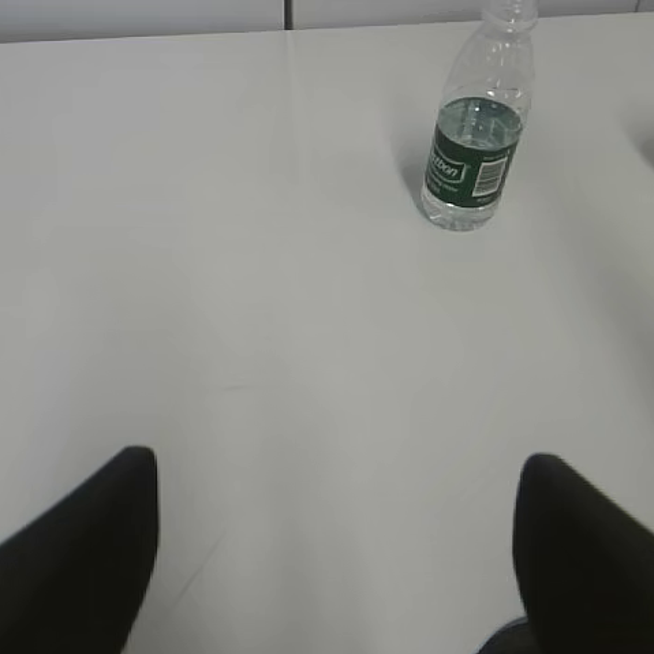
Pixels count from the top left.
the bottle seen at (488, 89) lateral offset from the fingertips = right by 0.09 meters
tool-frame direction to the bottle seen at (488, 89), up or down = up
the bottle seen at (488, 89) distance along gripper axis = 0.34 meters
